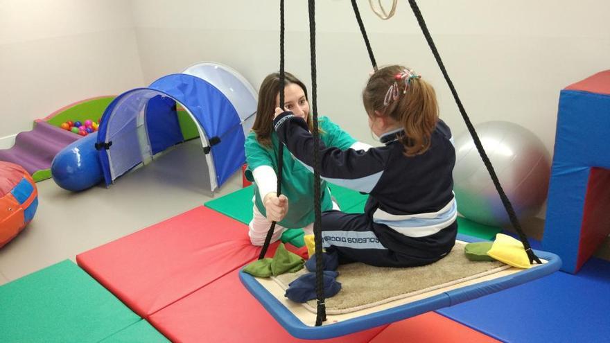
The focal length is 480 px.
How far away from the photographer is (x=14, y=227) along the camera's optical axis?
3246 millimetres

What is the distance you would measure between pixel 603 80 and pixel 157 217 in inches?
118

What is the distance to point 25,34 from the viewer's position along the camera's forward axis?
507 cm

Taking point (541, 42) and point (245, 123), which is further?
point (245, 123)

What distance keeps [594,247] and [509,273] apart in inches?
57.9

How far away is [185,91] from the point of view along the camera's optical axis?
13.0 feet

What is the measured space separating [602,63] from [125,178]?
3.81 meters

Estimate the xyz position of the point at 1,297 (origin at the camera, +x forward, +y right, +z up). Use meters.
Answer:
(2.67, -1.68, -0.70)

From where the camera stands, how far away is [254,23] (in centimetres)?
443

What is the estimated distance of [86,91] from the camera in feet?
18.6

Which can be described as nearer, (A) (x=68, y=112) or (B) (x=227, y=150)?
(B) (x=227, y=150)

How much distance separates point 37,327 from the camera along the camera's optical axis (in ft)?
7.78

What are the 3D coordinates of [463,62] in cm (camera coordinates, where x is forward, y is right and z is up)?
(317, 104, 71)

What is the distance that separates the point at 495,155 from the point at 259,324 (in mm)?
1587

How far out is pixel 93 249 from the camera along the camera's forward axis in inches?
119

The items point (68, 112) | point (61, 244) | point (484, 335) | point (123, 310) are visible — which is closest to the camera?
point (484, 335)

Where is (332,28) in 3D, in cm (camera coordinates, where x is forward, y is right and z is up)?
(383, 22, 113)

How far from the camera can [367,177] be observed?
60.6 inches

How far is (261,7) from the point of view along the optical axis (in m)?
4.29

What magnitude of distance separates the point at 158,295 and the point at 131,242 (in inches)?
27.4

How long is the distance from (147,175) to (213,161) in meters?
0.92

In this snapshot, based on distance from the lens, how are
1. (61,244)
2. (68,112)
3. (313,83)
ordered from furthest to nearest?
(68,112) → (61,244) → (313,83)

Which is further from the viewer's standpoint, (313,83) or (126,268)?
(126,268)
